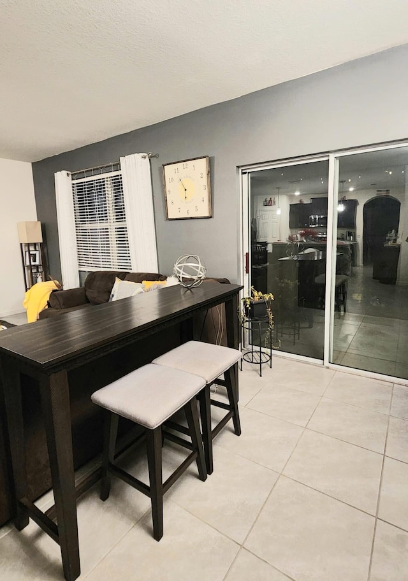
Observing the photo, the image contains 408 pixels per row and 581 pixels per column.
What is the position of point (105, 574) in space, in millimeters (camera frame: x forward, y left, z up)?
(1270, 401, -1158)

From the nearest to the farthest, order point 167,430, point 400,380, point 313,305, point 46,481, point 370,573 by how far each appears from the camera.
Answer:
1. point 370,573
2. point 46,481
3. point 167,430
4. point 400,380
5. point 313,305

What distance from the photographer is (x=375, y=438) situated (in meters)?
2.05

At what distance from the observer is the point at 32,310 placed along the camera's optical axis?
14.2ft

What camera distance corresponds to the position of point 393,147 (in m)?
2.51

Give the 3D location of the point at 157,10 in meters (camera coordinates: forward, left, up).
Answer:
(1.86, 0.28, 1.67)

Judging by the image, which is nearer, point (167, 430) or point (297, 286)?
point (167, 430)

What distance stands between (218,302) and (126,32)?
6.17 feet

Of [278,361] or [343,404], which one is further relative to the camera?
[278,361]

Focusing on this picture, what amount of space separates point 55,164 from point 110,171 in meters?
1.40

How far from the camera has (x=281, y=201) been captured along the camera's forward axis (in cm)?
316

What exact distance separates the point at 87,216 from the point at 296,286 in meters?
3.43

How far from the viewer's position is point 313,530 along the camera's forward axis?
1440 mm

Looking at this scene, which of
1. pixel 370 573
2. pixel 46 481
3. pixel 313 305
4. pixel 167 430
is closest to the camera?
pixel 370 573

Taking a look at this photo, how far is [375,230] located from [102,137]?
3.57m

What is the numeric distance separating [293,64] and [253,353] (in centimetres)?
270

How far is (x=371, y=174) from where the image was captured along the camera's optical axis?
2.65 metres

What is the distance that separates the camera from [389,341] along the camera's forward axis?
2.91m

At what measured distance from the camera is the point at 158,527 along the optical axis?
1.40 metres

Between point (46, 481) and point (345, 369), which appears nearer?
point (46, 481)

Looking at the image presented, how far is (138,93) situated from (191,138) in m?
0.72

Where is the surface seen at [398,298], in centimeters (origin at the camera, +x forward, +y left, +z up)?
(274, -171, -7)

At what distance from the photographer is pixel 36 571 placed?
4.23ft
